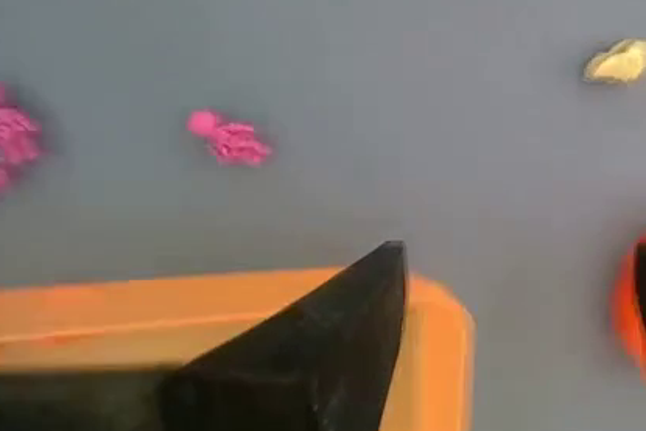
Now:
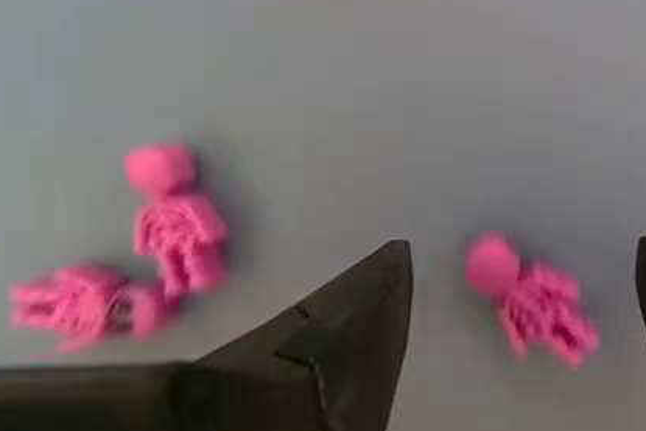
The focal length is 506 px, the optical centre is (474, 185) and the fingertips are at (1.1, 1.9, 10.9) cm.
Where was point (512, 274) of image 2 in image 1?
[212, 125]
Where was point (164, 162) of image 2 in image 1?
out of view
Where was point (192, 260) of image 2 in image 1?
[14, 144]
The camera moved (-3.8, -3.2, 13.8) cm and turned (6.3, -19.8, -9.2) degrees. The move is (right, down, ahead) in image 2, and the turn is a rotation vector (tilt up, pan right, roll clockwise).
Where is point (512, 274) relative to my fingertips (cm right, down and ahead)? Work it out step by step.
In image 1: (212, 125)
Lens distortion: small
Corrected for the turn = (212, 125) rotated by (-6.3, 19.8, 9.2) degrees = (415, 161)
Shift in y = 161 - 274 = -113 px
Pixels from centre = 161 - 185 = -24 px
Depth = (focal length · move down - pixels from centre · move ahead) / shift = (506 · (-3.2) - (-24) · 13.8) / (-113) = (-1619.2 - (-331.2)) / (-113) = -1288 / (-113) = 11.4 cm
Right of the camera = (x - centre x) · depth / focal length = (512 - 474) · 11.4 / 506 = 0.9 cm
Down from the camera = (y - centre y) · depth / focal length = (274 - 185) · 11.4 / 506 = 2.0 cm
From the fingertips = (right, down, depth) - fingertips = (0.9, 2.0, 11.4) - (1.1, 1.9, 10.9) = (-0.2, 0.1, 0.5) cm
Would closing now pinch that exact spot? yes
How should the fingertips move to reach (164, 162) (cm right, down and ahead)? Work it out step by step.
In image 1: out of view, so can't triangulate
Estimated depth ≈ 11.1 cm
Right of the camera = (x - centre x) · depth / focal length = (164 - 474) · 11.1 / 506 = -6.8 cm
Down from the camera = (y - centre y) · depth / focal length = (162 - 185) · 11.1 / 506 = -0.5 cm
From the fingertips = (right, down, depth) - fingertips = (-6.8, -0.5, 11.1) - (1.1, 1.9, 10.9) = (-7.9, -2.4, 0.2) cm
Would closing now pinch that exact spot? no
